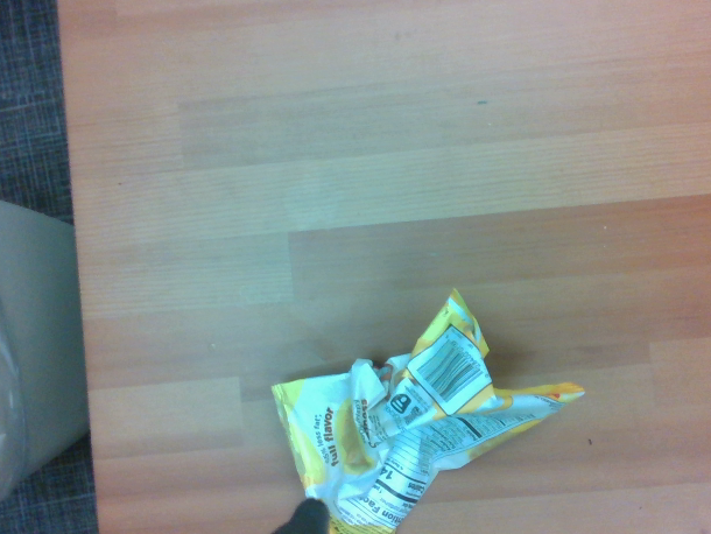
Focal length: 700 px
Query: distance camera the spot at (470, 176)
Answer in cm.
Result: 43.0 cm
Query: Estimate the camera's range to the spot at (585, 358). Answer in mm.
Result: 426 mm
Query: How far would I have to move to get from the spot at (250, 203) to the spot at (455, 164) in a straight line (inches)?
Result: 5.0 in
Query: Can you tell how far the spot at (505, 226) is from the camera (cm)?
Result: 42.8 cm
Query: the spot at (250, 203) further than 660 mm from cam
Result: no
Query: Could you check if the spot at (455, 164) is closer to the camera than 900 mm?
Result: yes
